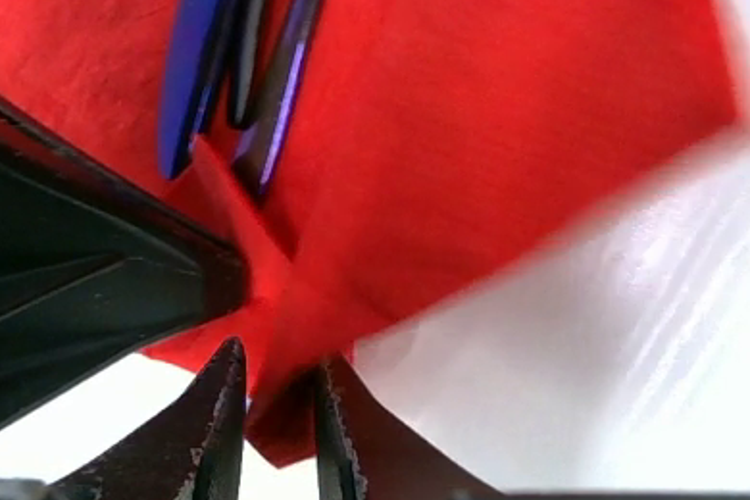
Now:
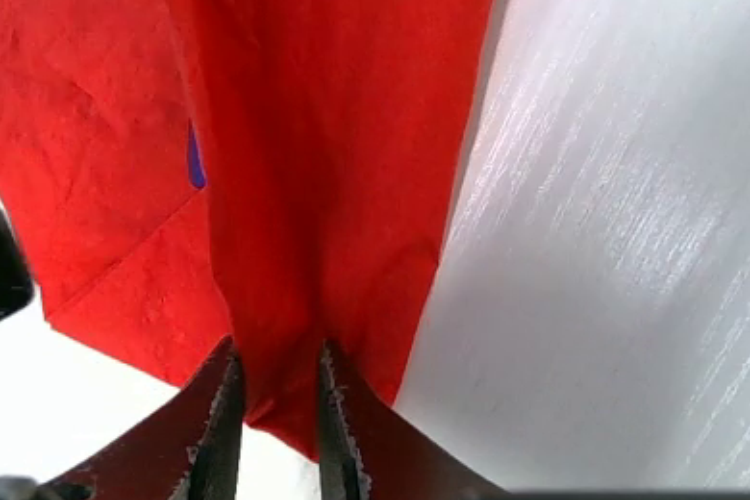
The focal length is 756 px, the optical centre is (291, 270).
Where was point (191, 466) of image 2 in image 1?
on the gripper
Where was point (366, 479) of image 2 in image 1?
on the gripper
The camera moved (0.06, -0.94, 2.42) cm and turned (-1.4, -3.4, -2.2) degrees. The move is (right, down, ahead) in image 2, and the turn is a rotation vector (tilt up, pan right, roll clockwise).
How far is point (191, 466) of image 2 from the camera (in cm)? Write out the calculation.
In image 1: it moves with the camera, so can't triangulate
Depth ≈ 8.7 cm
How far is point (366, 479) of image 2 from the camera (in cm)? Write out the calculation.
In image 1: it moves with the camera, so can't triangulate
Depth ≈ 8.3 cm
